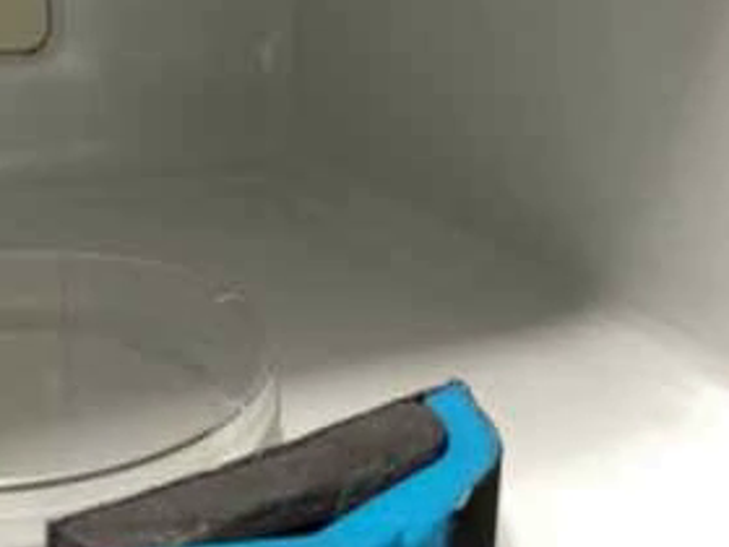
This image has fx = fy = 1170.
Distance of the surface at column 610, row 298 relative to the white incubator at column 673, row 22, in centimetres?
Roughly 6.6 cm
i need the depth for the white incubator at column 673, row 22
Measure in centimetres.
Roughly 24.9 cm
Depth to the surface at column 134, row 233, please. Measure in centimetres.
Roughly 33.1 cm
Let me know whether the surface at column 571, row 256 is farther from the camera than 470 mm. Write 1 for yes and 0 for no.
0
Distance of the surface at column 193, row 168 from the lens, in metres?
Roughly 0.395 m
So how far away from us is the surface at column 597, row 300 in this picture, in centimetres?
Roughly 28.2 cm
